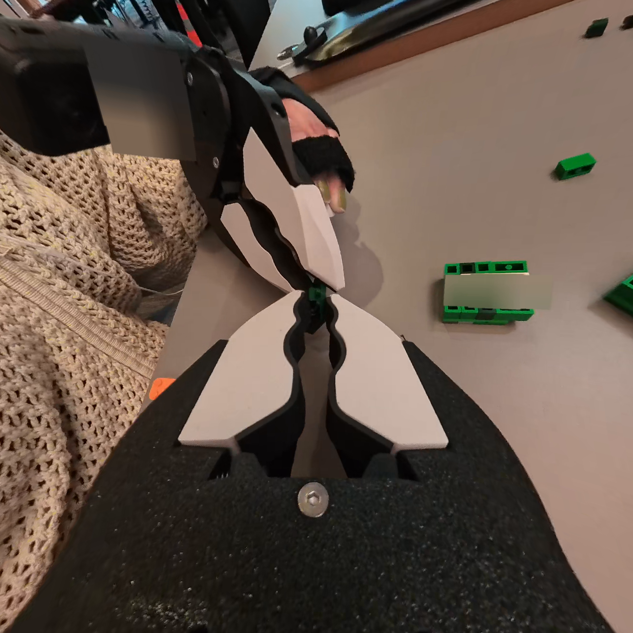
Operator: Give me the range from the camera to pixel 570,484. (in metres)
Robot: 0.113
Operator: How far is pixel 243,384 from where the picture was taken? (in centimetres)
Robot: 7.8
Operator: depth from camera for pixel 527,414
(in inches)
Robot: 5.1
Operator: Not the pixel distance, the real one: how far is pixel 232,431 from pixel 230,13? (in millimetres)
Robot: 1022
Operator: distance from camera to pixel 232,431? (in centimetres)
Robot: 6.5
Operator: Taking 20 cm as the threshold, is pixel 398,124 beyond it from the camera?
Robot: yes
